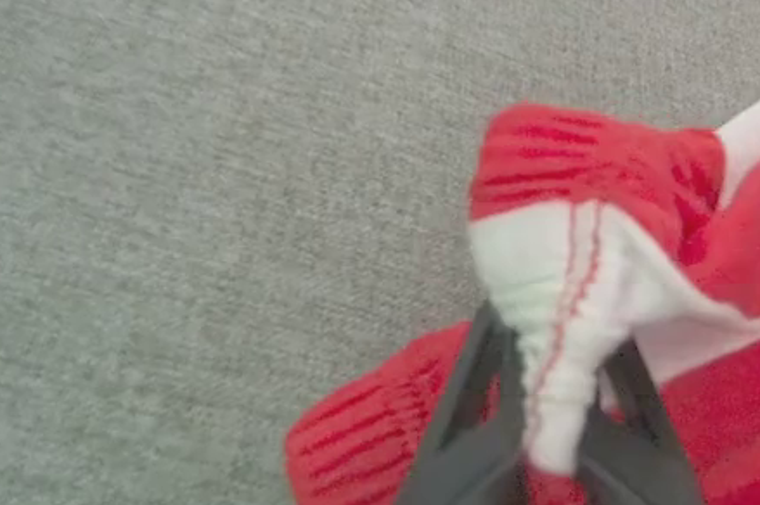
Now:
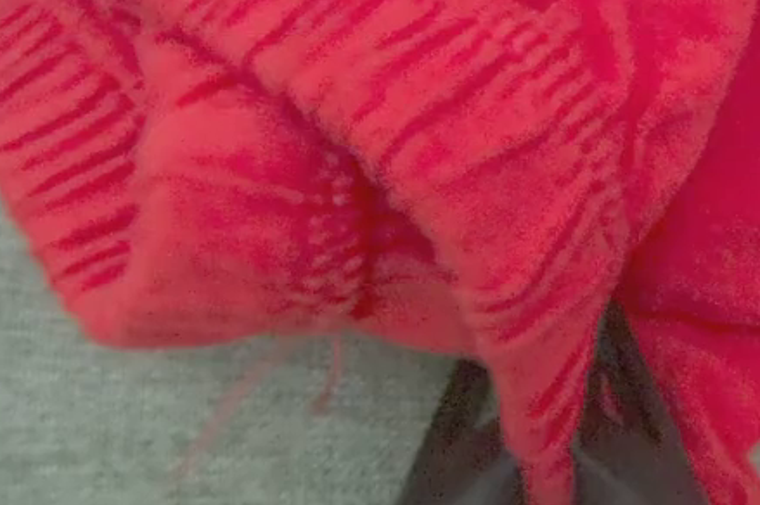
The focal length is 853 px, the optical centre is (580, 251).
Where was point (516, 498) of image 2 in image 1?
on the gripper
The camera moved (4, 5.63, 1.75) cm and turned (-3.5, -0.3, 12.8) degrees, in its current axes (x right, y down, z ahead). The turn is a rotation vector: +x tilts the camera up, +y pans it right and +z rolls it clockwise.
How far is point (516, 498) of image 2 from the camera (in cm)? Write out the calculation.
In image 1: it moves with the camera, so can't triangulate
Estimated depth: about 7.6 cm
